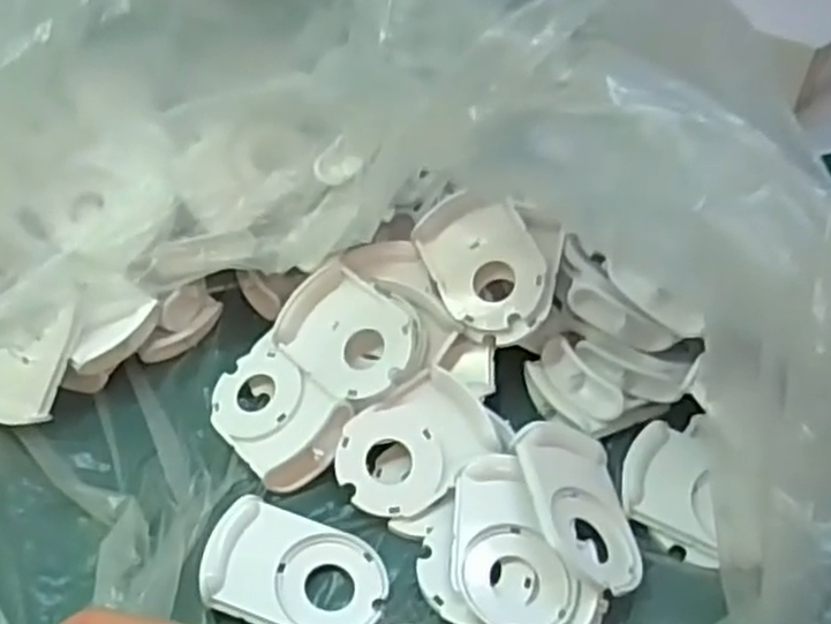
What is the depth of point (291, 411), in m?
0.447
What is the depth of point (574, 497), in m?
0.394
